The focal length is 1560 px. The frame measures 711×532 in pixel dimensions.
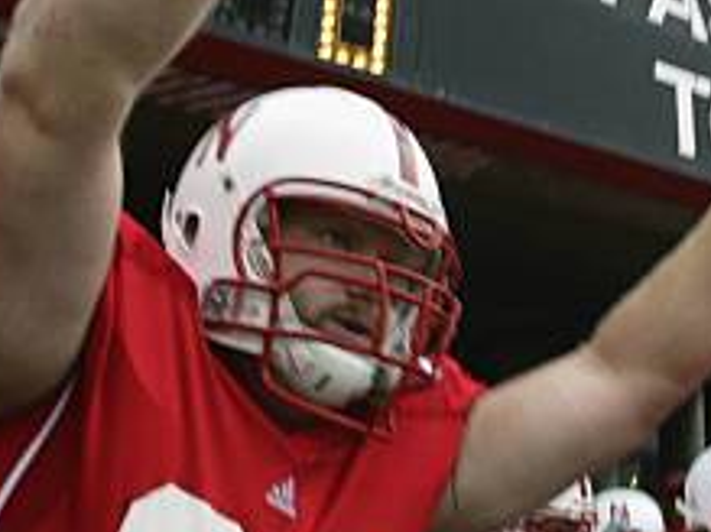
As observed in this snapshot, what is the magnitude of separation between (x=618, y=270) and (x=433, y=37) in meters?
3.69

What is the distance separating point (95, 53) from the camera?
1.42 m

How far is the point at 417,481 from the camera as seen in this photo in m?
1.96

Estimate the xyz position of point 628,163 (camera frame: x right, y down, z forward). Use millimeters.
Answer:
(1359, -509, 7717)

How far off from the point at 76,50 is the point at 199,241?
1.77 ft

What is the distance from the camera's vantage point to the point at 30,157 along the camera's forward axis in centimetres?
146

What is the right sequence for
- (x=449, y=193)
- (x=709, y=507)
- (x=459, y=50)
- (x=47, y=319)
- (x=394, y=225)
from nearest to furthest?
(x=47, y=319)
(x=394, y=225)
(x=709, y=507)
(x=459, y=50)
(x=449, y=193)

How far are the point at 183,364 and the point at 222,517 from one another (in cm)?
18

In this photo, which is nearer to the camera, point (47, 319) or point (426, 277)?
point (47, 319)

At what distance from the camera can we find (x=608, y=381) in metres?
2.04

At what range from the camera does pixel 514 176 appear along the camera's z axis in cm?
849

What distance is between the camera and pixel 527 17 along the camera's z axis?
24.7 ft

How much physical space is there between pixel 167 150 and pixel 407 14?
7.63 ft

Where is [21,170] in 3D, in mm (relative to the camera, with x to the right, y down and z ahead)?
(-297, -88, 1464)

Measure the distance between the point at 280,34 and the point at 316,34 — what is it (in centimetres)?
17

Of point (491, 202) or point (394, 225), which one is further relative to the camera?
point (491, 202)

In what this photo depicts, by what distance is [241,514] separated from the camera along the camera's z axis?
1774 millimetres

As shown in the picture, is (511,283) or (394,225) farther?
(511,283)

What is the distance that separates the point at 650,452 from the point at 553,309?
76.2 inches

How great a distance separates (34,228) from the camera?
151 centimetres

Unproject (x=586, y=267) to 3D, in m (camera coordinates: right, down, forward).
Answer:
(1.55, 0.01, 10.43)

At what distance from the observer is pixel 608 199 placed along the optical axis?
871cm

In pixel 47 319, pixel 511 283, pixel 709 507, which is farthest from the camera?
pixel 511 283
